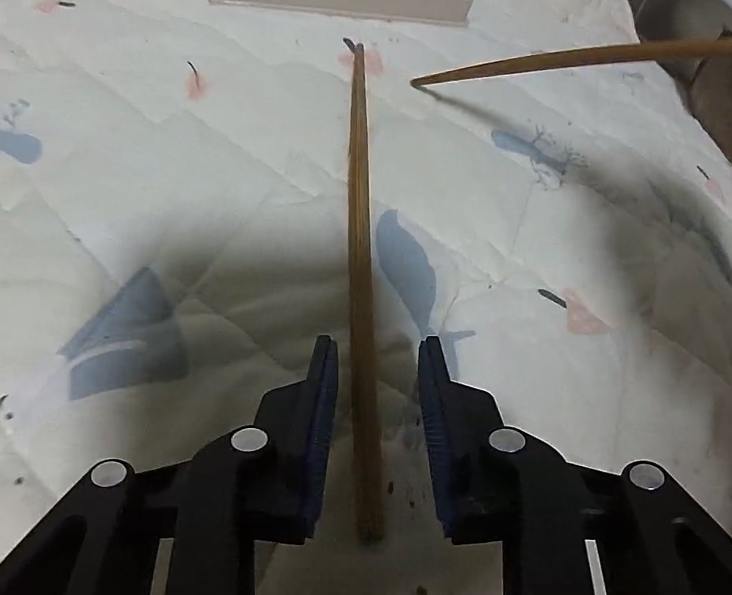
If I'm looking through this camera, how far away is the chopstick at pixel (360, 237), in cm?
17 centimetres
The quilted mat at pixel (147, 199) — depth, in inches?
6 inches
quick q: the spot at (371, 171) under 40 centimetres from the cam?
yes
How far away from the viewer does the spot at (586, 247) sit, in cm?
20 centimetres
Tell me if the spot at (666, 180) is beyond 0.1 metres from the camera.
yes
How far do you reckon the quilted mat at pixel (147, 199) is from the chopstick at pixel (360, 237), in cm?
8 centimetres
